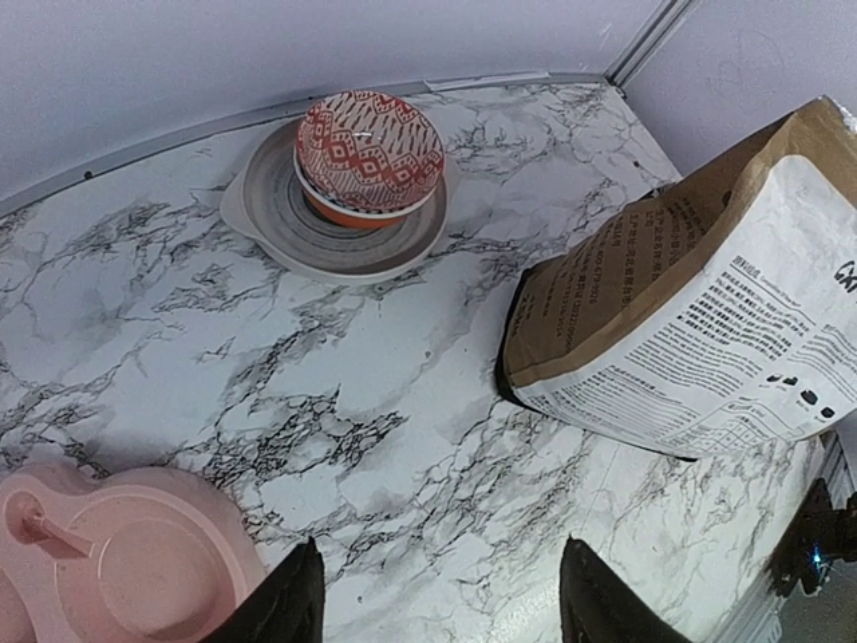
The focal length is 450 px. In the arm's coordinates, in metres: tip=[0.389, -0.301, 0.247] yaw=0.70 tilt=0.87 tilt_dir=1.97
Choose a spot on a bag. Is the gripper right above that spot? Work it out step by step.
Bag: pixel (691, 334)
Going straight down, the gripper lands at: (335, 522)
Gap right in the image ~ 0.156 m
Gap up in the image ~ 0.091 m
Image right, in the arm's axes = (cos(yaw), sin(yaw)) = (cos(0.70), sin(0.70)) = (0.765, 0.644)
Image up, in the arm's axes = (-sin(yaw), cos(yaw)) = (-0.644, 0.765)
Move = gap right * image right + gap up * image up = 0.156 * (0.765, 0.644) + 0.091 * (-0.644, 0.765) = (0.061, 0.170) m
Goal = tip + move = (0.389, -0.301) + (0.061, 0.170) = (0.450, -0.131) m
Length of the move = sqrt(0.061**2 + 0.170**2) = 0.181 m
Lined up (within 0.02 m)? 0.181 >= 0.02, so no
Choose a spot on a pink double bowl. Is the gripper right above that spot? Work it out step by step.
Pink double bowl: pixel (138, 556)
Going straight down, the gripper lands at: (335, 522)
Gap right in the image ~ -0.143 m
Gap up in the image ~ -0.038 m
Image right, in the arm's axes = (cos(yaw), sin(yaw)) = (cos(0.70), sin(0.70)) = (0.765, 0.644)
Image up, in the arm's axes = (-sin(yaw), cos(yaw)) = (-0.644, 0.765)
Move = gap right * image right + gap up * image up = -0.143 * (0.765, 0.644) + (-0.038) * (-0.644, 0.765) = (-0.085, -0.121) m
Goal = tip + move = (0.389, -0.301) + (-0.085, -0.121) = (0.304, -0.422) m
Length of the move = sqrt((-0.085)**2 + (-0.121)**2) = 0.148 m
Lined up (within 0.02 m)? 0.148 >= 0.02, so no
